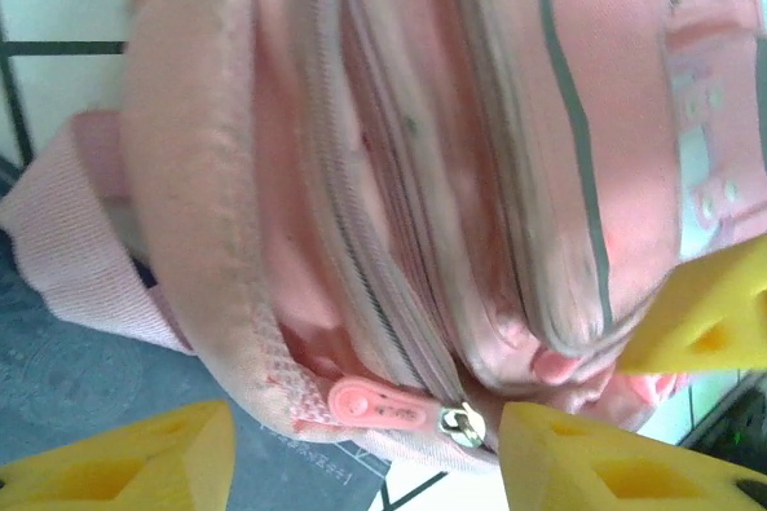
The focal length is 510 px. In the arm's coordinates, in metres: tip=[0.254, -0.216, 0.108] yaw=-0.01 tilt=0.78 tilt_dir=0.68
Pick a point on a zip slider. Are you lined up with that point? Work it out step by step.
Zip slider: at (361, 402)
Going straight down, the gripper lands at: (256, 376)
Gap right in the picture ≈ 0.027 m
Gap up in the picture ≈ -0.010 m
Picture right, in the arm's axes = (cos(yaw), sin(yaw)) = (cos(-0.01), sin(-0.01)) = (1.000, -0.010)
Picture up, in the arm's axes = (-sin(yaw), cos(yaw)) = (0.010, 1.000)
Move = gap right × picture right + gap up × picture up = 0.027 × (1.000, -0.010) + (-0.010) × (0.010, 1.000) = (0.027, -0.010) m
New position = tip + move = (0.254, -0.216) + (0.027, -0.010) = (0.281, -0.226) m
Distance to move = √(0.027² + (-0.010)²) = 0.029 m
Lined up (within 0.02 m)? 0.029 ≥ 0.02, so no
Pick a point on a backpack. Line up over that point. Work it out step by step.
Backpack: at (409, 166)
Going straight down, the gripper lands at: (256, 376)
Gap right in the picture ≈ 0.051 m
Gap up in the picture ≈ 0.058 m
Picture right, in the arm's axes = (cos(yaw), sin(yaw)) = (cos(-0.01), sin(-0.01)) = (1.000, -0.010)
Picture up, in the arm's axes = (-sin(yaw), cos(yaw)) = (0.010, 1.000)
Move = gap right × picture right + gap up × picture up = 0.051 × (1.000, -0.010) + 0.058 × (0.010, 1.000) = (0.052, 0.057) m
New position = tip + move = (0.254, -0.216) + (0.052, 0.057) = (0.306, -0.159) m
Distance to move = √(0.052² + 0.057²) = 0.077 m
Already lined up (within 0.02 m)? 0.077 ≥ 0.02, so no
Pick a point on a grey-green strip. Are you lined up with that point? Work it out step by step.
Grey-green strip: at (580, 122)
Going straight down, the gripper lands at: (256, 376)
Gap right in the picture ≈ 0.131 m
Gap up in the picture ≈ 0.081 m
Picture right, in the arm's axes = (cos(yaw), sin(yaw)) = (cos(-0.01), sin(-0.01)) = (1.000, -0.010)
Picture up, in the arm's axes = (-sin(yaw), cos(yaw)) = (0.010, 1.000)
Move = gap right × picture right + gap up × picture up = 0.131 × (1.000, -0.010) + 0.081 × (0.010, 1.000) = (0.132, 0.080) m
New position = tip + move = (0.254, -0.216) + (0.132, 0.080) = (0.386, -0.136) m
Distance to move = √(0.132² + 0.080²) = 0.154 m
Lined up (within 0.02 m)? 0.154 ≥ 0.02, so no
